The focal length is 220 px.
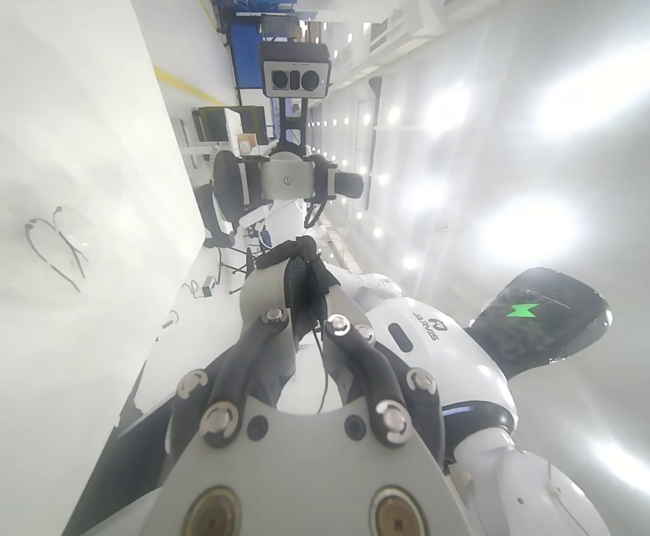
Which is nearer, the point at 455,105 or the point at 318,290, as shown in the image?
the point at 318,290

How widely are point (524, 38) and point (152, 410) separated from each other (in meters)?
5.47

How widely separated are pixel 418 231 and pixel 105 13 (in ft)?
18.03

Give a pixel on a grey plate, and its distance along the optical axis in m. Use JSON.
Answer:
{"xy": [304, 457], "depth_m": 0.052}

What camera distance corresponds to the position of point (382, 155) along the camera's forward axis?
586.5 centimetres

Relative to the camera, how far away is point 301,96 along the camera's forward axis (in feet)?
0.75

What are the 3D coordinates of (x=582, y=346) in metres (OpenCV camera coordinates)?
(0.544, 0.162, 0.457)

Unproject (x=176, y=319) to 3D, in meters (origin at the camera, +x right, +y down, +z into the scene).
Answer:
(-1.106, 0.432, 1.841)

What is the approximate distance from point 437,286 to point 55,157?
17.897 feet

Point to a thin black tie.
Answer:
(326,376)

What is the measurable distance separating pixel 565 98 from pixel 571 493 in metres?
4.51

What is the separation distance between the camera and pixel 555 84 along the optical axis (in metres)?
2.90

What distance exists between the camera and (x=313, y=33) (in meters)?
5.33

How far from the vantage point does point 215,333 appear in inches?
102.75

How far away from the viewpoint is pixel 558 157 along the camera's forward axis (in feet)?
9.70

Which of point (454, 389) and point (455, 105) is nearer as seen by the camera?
point (454, 389)

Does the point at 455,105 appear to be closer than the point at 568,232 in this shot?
No

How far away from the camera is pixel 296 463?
51mm

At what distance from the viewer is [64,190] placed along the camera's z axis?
0.29 m
